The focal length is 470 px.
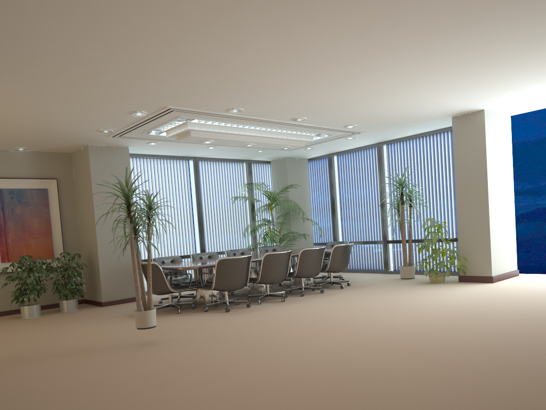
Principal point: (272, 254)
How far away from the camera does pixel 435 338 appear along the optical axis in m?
4.80

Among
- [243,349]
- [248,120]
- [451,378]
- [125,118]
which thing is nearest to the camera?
[451,378]

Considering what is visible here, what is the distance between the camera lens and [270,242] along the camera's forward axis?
11.9 m

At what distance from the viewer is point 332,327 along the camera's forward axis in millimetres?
5669

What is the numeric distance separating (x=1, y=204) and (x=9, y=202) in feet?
0.47

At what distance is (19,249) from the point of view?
28.8 feet

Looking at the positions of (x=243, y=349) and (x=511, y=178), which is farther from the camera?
(x=511, y=178)

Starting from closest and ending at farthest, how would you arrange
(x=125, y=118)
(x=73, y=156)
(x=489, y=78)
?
1. (x=489, y=78)
2. (x=125, y=118)
3. (x=73, y=156)

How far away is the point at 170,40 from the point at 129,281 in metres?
5.79

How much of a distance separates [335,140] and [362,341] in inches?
242

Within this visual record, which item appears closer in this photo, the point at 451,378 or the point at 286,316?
the point at 451,378

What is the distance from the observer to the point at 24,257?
26.8ft

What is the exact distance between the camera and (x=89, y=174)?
882 centimetres

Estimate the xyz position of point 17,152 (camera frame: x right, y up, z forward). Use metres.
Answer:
(-4.78, 1.92, 8.79)

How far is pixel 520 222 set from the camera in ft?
103

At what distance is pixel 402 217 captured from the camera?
31.7 ft

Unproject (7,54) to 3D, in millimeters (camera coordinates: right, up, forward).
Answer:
(-2486, 1881, 4407)

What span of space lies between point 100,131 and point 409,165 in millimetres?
6477

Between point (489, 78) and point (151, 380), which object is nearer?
point (151, 380)

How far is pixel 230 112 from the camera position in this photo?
704 cm

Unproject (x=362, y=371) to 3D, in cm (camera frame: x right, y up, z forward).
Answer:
(74, -97, 392)

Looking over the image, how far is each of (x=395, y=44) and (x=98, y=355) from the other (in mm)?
4556

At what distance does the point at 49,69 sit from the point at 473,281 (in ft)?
24.4
